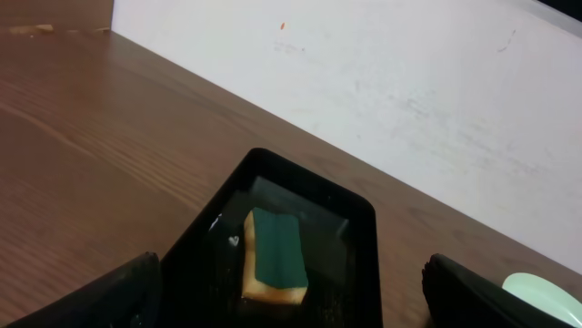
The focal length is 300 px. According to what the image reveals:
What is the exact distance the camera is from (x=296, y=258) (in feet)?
0.906

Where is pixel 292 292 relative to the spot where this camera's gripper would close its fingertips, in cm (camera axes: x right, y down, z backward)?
(0.0, 7.6, -15.8)

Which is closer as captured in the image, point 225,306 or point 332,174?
point 225,306

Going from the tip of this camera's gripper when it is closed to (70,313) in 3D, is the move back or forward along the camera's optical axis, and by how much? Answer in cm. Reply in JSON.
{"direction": "back", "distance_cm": 3.7}

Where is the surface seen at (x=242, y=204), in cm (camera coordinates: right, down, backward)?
(-6.2, 4.8, -35.8)

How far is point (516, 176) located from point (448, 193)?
121 mm

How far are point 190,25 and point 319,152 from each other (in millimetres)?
354

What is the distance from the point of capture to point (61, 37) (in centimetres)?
51.2

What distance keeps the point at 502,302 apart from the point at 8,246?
0.995ft

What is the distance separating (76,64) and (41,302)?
1.325ft

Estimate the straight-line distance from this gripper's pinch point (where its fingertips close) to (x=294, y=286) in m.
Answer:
0.174

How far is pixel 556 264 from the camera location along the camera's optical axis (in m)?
0.595

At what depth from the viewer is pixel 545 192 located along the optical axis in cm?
55.2

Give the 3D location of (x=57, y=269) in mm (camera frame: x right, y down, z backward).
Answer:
(-178, 79, -220)

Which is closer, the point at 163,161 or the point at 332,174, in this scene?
the point at 163,161

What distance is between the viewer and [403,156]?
0.584 m

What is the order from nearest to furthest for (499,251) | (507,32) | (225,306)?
(225,306) → (507,32) → (499,251)

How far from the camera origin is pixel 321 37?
52.8 centimetres

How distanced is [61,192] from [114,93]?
0.720ft

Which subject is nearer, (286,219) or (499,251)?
(286,219)

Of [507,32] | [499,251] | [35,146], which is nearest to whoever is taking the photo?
[35,146]

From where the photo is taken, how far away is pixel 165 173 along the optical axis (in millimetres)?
349

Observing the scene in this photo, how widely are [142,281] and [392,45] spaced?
531 mm

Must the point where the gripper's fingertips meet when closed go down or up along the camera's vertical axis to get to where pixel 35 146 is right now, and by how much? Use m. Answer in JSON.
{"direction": "up", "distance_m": 0.053}

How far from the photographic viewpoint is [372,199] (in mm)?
499

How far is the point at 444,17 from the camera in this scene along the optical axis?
473mm

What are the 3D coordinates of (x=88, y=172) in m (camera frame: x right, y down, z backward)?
(-0.213, 0.009, -0.304)
